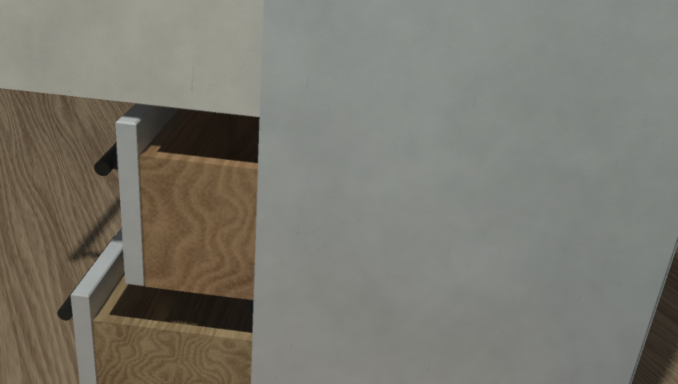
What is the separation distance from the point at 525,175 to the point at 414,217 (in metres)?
0.064

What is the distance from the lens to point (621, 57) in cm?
35.9

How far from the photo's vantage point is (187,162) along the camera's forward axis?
16.79 inches

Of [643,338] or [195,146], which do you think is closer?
[643,338]

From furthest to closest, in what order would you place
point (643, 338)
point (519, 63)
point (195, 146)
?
point (195, 146) > point (643, 338) > point (519, 63)

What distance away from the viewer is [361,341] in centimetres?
45.1

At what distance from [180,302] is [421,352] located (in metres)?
0.284

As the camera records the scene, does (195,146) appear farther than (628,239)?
Yes

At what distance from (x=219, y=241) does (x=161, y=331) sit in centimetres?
8.4

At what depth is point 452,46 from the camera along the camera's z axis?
1.198ft

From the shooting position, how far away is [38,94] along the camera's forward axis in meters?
1.118

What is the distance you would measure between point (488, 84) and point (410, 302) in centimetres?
13.9

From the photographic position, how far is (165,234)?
45.0 cm

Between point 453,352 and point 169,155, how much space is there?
0.680 feet

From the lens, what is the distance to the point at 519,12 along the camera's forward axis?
0.355 m

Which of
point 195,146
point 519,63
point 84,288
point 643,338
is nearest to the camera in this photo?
point 519,63

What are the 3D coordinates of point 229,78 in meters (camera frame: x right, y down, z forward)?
(-0.060, -0.062, 0.401)

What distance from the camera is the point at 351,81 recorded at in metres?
0.378

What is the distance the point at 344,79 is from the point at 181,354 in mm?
228

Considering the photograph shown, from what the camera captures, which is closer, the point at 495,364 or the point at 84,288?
the point at 495,364

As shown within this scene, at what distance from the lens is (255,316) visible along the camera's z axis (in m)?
0.451

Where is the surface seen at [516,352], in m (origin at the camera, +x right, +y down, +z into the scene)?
(0.107, 0.097, 0.443)

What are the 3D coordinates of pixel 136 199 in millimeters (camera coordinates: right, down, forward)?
(-121, 5, 439)
